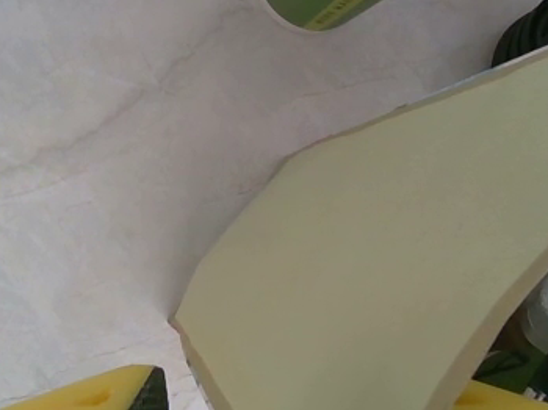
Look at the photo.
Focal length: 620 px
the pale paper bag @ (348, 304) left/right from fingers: Right 13 millimetres.
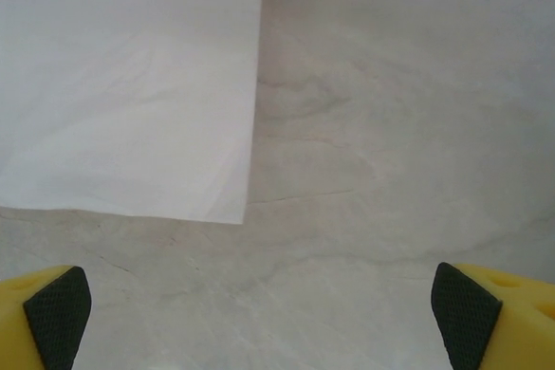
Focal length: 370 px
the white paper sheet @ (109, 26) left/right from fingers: Left 90 millimetres.
